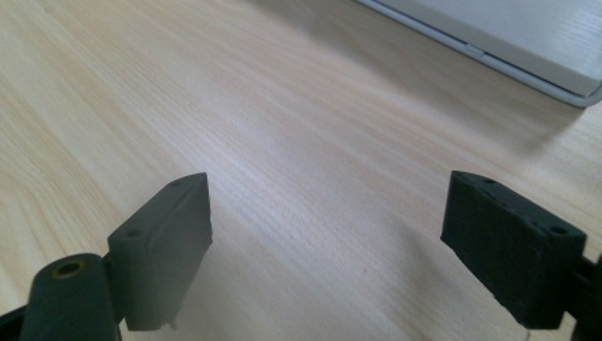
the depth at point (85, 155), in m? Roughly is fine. Close to 0.14 metres.
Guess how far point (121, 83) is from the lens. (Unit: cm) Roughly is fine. Estimated at 16 centimetres.
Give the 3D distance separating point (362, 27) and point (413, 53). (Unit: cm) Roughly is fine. Best guess: 4 centimetres.
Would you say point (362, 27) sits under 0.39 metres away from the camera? yes
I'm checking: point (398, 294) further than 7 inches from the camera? no
